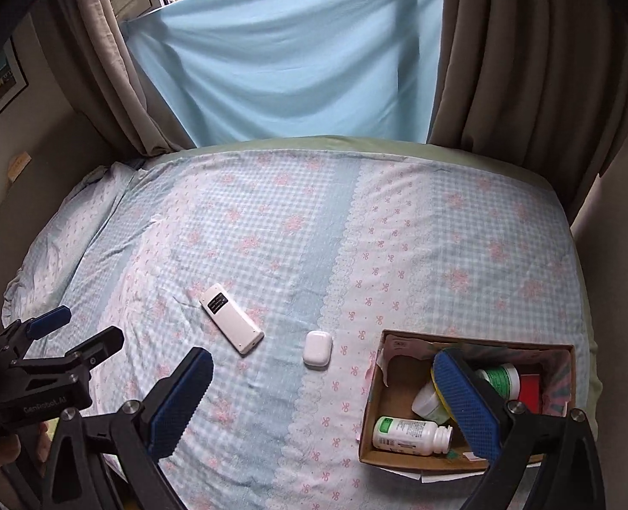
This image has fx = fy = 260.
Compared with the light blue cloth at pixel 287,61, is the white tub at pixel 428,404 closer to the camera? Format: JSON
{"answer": true}

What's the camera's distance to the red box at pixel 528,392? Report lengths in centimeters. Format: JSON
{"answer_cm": 25.9}

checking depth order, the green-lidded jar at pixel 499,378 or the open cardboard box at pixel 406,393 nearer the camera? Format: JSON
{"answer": "green-lidded jar"}

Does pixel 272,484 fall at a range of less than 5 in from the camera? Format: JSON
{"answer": false}

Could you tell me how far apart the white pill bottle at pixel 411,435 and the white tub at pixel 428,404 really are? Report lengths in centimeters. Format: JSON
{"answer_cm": 4.8}

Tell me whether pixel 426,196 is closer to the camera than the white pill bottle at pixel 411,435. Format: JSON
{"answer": false}

